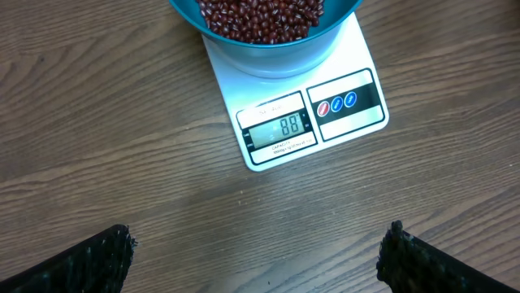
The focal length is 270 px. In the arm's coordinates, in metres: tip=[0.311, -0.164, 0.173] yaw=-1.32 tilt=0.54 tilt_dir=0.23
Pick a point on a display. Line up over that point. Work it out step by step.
Display: at (284, 127)
Where the gripper would land: (257, 195)
Error right in the picture ~ 0.026 m
Error up in the picture ~ 0.069 m
Picture right, in the arm's axes = (cos(yaw), sin(yaw)) = (cos(-1.32), sin(-1.32)) = (0.248, -0.969)
Picture up, in the arm's axes = (-sin(yaw), cos(yaw)) = (0.969, 0.248)
Move = error right * picture right + error up * picture up = 0.026 * (0.248, -0.969) + 0.069 * (0.969, 0.248) = (0.073, -0.008) m
Target = tip + move = (0.311, -0.164) + (0.073, -0.008) = (0.384, -0.172) m
Distance to move = sqrt(0.073**2 + (-0.008)**2) = 0.073 m
Lined up already (within 0.02 m)? 0.073 >= 0.02, so no
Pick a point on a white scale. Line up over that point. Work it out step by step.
White scale: at (307, 111)
Where the gripper would land: (257, 195)
Error right in the picture ~ 0.048 m
Error up in the picture ~ 0.085 m
Picture right, in the arm's axes = (cos(yaw), sin(yaw)) = (cos(-1.32), sin(-1.32)) = (0.248, -0.969)
Picture up, in the arm's axes = (-sin(yaw), cos(yaw)) = (0.969, 0.248)
Move = error right * picture right + error up * picture up = 0.048 * (0.248, -0.969) + 0.085 * (0.969, 0.248) = (0.094, -0.025) m
Target = tip + move = (0.311, -0.164) + (0.094, -0.025) = (0.405, -0.189) m
Distance to move = sqrt(0.094**2 + (-0.025)**2) = 0.097 m
Lined up already (within 0.02 m)? 0.097 >= 0.02, so no
